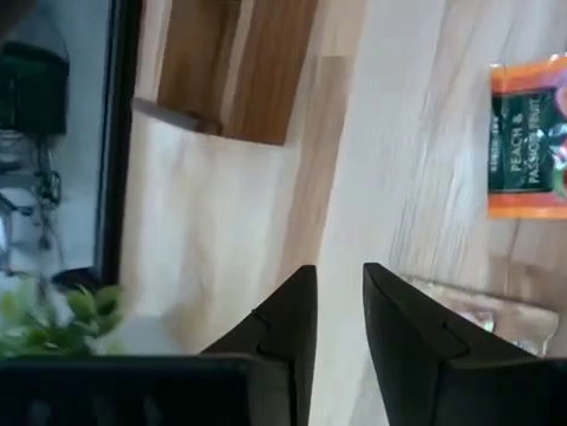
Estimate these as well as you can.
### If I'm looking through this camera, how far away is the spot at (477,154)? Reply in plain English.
Along the camera's viewing axis, the spot at (477,154) is 169 mm out.

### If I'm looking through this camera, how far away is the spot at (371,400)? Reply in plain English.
Along the camera's viewing axis, the spot at (371,400) is 211 mm out.

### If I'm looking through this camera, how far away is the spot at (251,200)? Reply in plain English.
Along the camera's viewing axis, the spot at (251,200) is 265 mm out.

